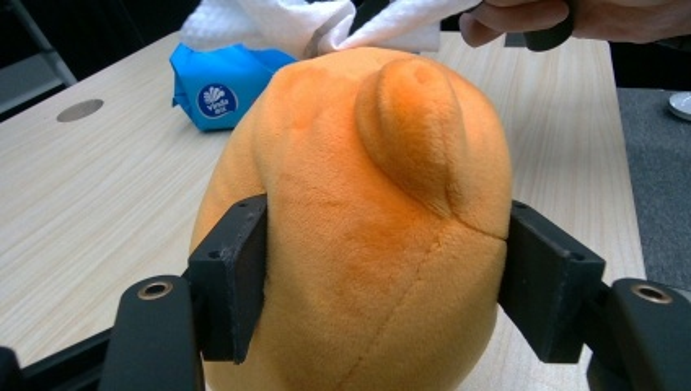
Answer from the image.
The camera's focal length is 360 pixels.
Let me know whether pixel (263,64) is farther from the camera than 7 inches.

Yes

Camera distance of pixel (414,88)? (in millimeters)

Around 72 millimeters

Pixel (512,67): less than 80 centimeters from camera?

Yes

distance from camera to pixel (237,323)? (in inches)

Around 2.6 inches

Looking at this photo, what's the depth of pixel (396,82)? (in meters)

Around 0.073 meters

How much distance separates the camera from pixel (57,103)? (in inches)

Around 16.7 inches

